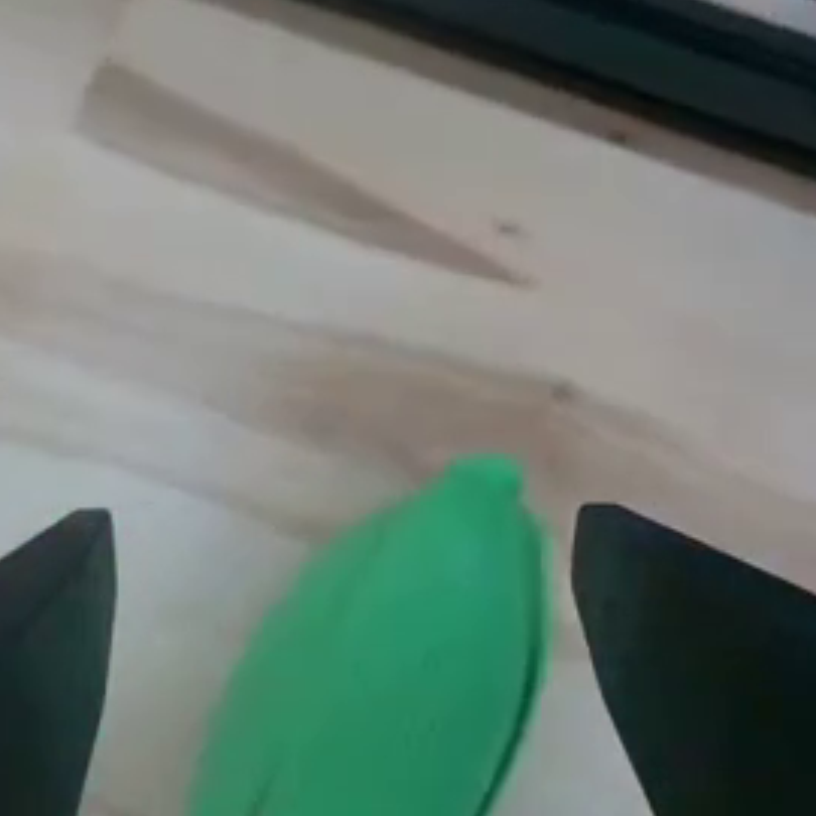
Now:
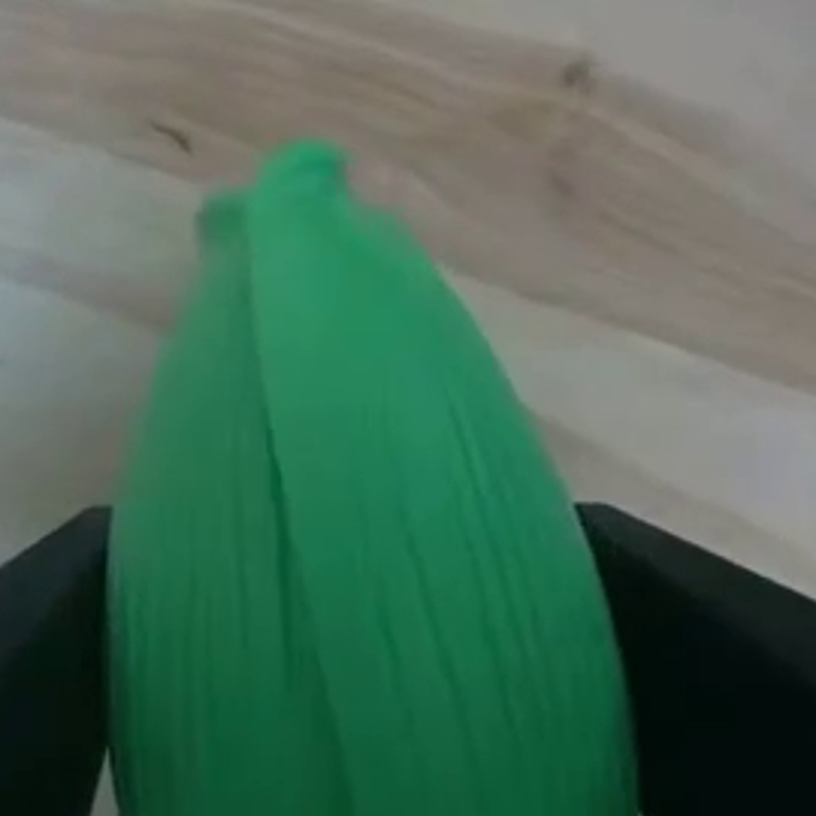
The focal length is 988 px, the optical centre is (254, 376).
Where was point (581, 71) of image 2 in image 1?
[564, 390]
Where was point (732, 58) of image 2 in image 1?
[665, 383]
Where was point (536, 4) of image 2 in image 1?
[539, 352]
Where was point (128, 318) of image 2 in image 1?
[297, 529]
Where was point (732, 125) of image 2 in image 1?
[665, 423]
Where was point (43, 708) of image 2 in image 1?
on the gripper
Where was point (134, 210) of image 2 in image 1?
[303, 468]
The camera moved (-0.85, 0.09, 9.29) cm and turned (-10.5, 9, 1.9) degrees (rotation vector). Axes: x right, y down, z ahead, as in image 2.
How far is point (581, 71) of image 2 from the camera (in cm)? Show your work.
In image 1: (564, 390)
Lens distortion: small
Without the rotation = (564, 390) rotated by (10.5, -9, -1.9) degrees = (400, 202)
Disparity in x = 400 − 581 = -181 px
Pixels from centre = 400 − 254 = 146 px
Depth = (focal length × move right − pixels from centre × move ahead) ÷ disparity = (988 × (-0.85) − 146 × 9.29) ÷ (-181) = (-839.8 − 1356.34) ÷ (-181) = -2196.14 ÷ (-181) = 12.1 cm
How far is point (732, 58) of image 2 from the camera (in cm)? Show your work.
In image 1: (665, 383)
Lens distortion: small
Without the rotation = (665, 383) rotated by (10.5, -9, -1.9) degrees = (495, 193)
Disparity in x = 495 − 732 = -237 px
Pixels from centre = 495 − 254 = 241 px
Depth = (focal length × move right − pixels from centre × move ahead) ÷ disparity = (988 × (-0.85) − 241 × 9.29) ÷ (-237) = (-839.8 − 2238.89) ÷ (-237) = -3078.69 ÷ (-237) = 13.0 cm
